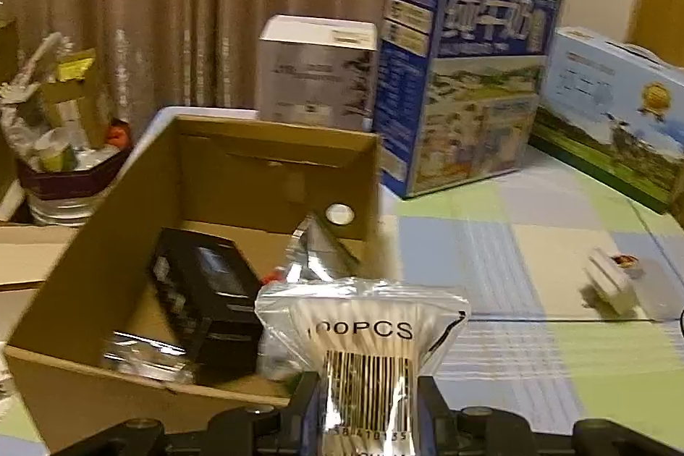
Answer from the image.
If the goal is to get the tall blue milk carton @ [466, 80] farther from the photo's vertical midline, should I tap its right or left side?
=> Left
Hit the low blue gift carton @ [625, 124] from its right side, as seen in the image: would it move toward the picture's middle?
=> Yes
